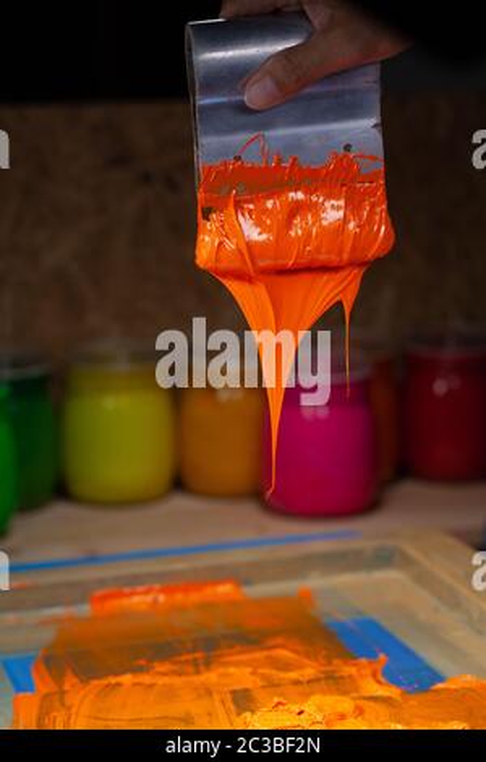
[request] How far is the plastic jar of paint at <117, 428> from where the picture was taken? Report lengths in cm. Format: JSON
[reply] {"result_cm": 177.7}
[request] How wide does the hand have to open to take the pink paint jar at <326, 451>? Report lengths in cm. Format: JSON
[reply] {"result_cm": 9.5}
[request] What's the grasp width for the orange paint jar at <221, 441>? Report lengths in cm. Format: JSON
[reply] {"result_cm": 9.1}
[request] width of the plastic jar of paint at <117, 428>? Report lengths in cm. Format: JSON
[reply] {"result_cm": 9.4}
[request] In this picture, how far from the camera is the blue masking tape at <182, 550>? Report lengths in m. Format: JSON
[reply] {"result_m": 1.685}
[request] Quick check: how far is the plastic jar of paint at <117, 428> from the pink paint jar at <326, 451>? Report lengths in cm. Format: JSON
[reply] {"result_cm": 17.8}
